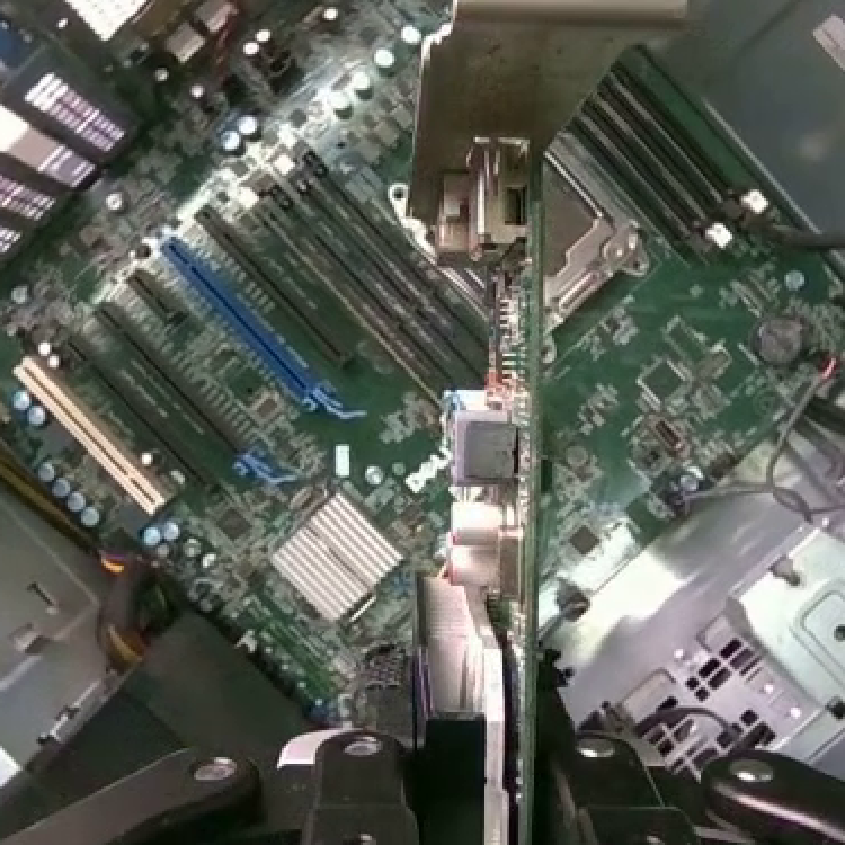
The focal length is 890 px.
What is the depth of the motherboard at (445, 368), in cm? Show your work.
True size ~ 29.2 cm
Edges: (160, 93), (637, 553)
Size in the image = sqrt((637 - 160)**2 + (553 - 93)**2) = 663 px
Depth = focal length * true size / size in the image = 890 * 29.2 / 663 = 39.2 cm
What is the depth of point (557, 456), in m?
0.40
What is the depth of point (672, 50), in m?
0.37
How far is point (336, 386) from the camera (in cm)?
39.2
